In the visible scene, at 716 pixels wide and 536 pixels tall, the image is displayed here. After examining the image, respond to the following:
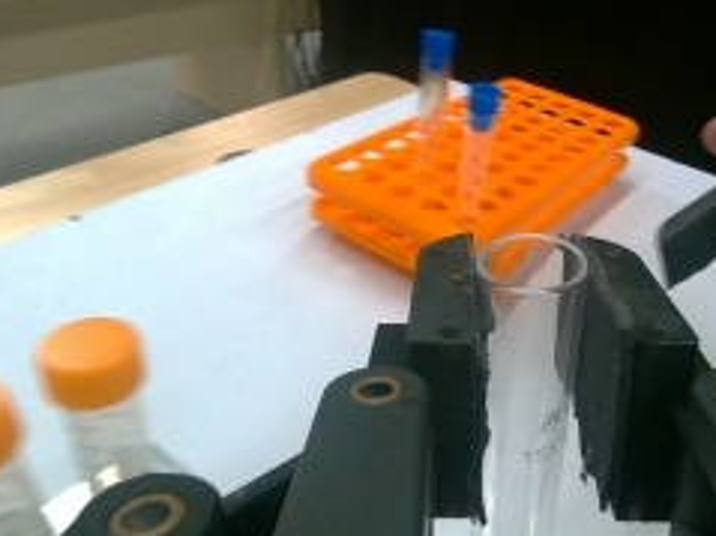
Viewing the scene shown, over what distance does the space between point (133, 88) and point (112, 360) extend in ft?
7.754

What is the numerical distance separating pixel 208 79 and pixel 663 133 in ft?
5.026

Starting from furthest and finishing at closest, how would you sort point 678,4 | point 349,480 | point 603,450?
1. point 678,4
2. point 603,450
3. point 349,480

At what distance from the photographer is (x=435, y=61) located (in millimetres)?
362

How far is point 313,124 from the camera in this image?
618mm

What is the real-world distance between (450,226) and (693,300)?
164 millimetres

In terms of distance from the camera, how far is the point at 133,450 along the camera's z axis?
0.170m

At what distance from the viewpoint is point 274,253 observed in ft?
1.346

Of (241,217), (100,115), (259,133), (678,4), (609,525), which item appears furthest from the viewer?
(100,115)

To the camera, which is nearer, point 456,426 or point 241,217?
point 456,426

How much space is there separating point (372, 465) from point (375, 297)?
0.314 meters

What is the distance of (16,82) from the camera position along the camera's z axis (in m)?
1.540

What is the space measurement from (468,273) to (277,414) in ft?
0.744

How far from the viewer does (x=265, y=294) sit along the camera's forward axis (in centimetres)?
37.8

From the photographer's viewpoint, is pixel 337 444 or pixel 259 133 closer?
pixel 337 444

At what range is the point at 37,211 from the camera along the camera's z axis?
1.575 feet

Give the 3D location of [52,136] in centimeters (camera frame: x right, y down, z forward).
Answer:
(-85.9, -37.6, 201.0)

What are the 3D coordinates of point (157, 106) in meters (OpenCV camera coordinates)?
(-0.633, -0.521, 2.221)

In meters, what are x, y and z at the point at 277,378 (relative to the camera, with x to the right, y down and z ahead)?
(-0.038, 0.054, 0.324)

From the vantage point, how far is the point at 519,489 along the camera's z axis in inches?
3.76

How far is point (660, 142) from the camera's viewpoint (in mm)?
1099

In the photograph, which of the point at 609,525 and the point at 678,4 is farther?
the point at 678,4

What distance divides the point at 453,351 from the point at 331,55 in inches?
61.19
